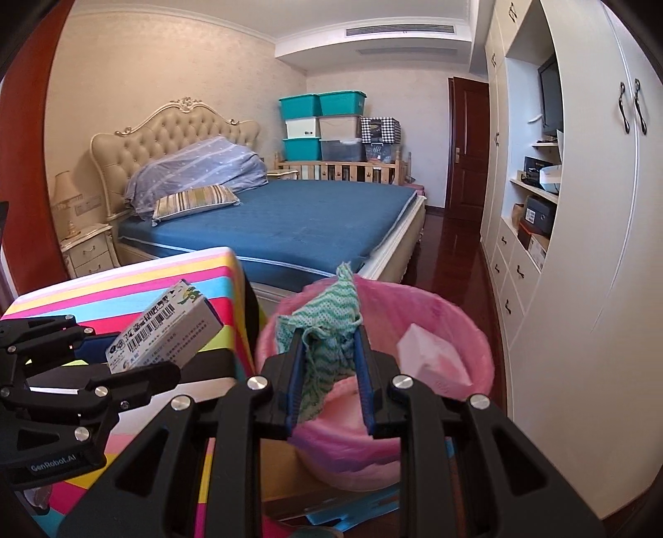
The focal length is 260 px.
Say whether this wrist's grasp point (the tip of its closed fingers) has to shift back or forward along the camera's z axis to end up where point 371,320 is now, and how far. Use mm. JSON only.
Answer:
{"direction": "forward", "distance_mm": 210}

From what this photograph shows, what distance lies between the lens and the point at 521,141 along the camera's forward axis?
1.26m

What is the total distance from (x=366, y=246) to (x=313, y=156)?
280.5cm

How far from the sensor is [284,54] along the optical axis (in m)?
2.70

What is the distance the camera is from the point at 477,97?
2470mm

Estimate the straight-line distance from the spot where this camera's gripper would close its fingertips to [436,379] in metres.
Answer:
0.14

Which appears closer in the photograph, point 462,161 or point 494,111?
point 494,111

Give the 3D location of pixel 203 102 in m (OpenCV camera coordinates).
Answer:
(-1.377, -1.834, 2.038)

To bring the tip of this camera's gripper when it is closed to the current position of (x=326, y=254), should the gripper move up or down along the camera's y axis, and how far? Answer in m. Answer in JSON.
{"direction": "up", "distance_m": 0.094}

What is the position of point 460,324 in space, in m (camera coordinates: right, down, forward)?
(0.152, 0.061, 0.269)

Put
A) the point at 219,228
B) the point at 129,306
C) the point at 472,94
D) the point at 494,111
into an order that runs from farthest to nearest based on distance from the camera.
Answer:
the point at 472,94 > the point at 494,111 > the point at 219,228 > the point at 129,306

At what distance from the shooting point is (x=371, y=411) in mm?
72

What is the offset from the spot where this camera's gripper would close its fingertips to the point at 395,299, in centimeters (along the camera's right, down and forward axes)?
(8.2, -0.1, 19.9)

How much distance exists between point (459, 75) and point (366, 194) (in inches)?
117.99

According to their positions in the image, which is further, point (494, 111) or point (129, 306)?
point (494, 111)

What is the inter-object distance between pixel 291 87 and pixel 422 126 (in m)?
2.15

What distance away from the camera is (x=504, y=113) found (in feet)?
4.37

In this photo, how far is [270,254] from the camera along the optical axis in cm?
88.8

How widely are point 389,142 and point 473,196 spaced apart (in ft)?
4.77

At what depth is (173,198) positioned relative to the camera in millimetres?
1296

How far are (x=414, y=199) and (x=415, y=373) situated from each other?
199.0 cm

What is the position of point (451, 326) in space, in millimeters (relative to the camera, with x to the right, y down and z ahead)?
(147, 67, 285)

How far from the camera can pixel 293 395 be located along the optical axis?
8.0 centimetres

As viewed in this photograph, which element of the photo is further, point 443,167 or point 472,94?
point 443,167

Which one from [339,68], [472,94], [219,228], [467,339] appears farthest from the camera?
[339,68]

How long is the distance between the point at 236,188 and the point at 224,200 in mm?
612

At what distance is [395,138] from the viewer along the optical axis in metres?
2.78
